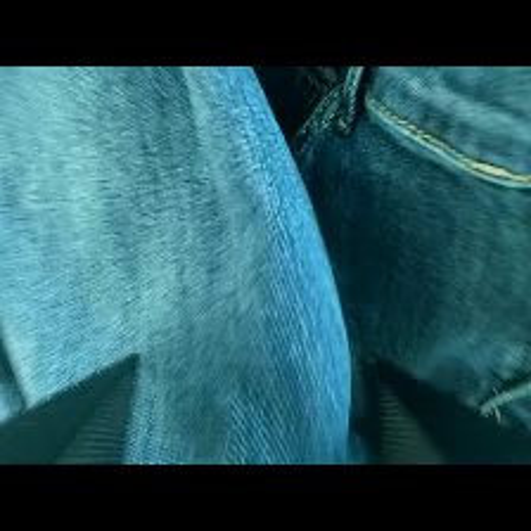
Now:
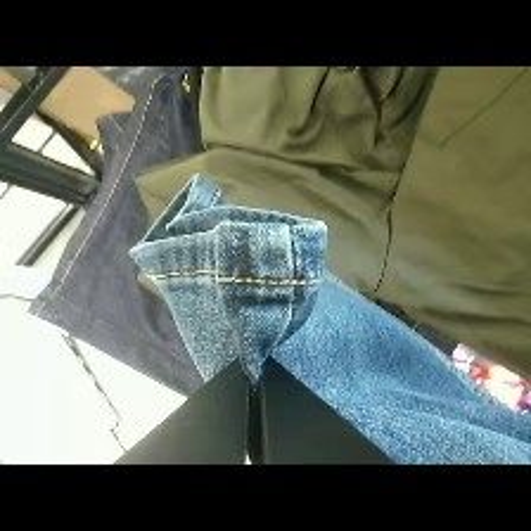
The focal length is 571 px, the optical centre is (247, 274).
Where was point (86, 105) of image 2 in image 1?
out of view
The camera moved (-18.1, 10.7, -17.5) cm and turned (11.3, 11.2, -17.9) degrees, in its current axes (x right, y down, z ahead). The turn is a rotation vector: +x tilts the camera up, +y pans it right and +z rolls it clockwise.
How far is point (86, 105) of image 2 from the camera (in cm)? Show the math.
Match in image 1: out of view, so can't triangulate
Depth ≈ 62.5 cm
